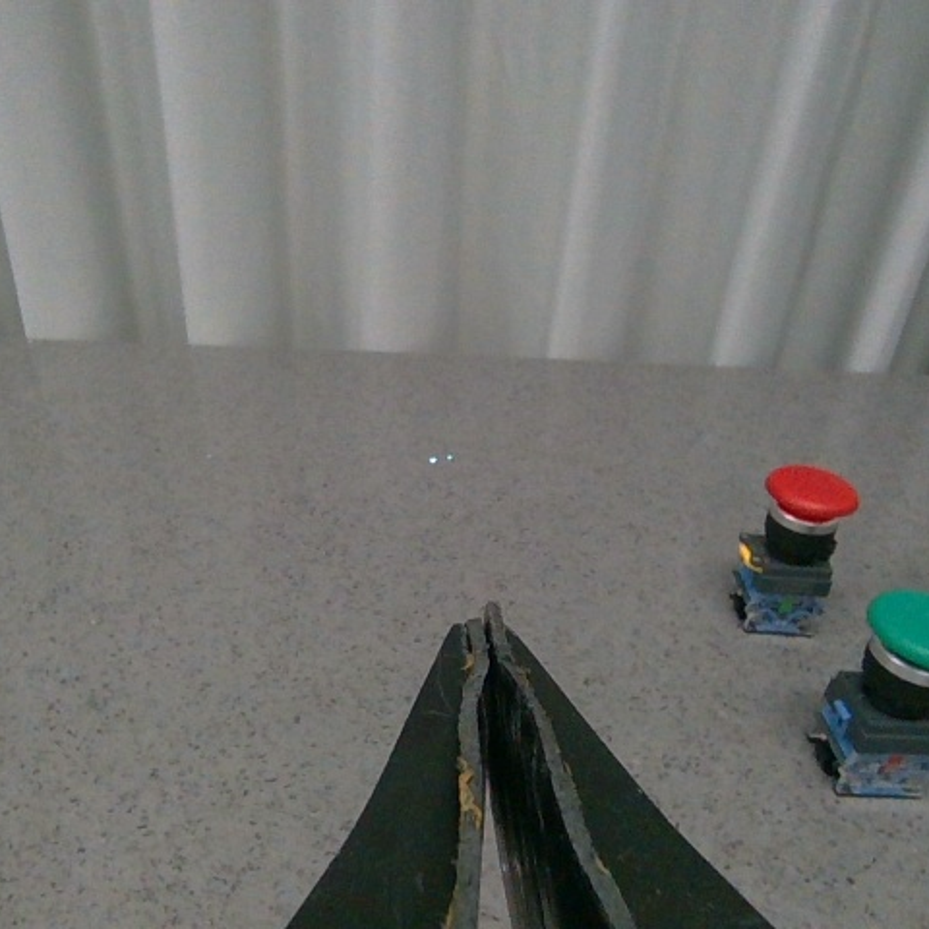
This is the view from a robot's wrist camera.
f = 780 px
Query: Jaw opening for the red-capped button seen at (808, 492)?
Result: 0.038 m
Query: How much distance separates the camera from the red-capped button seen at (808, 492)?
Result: 0.335 m
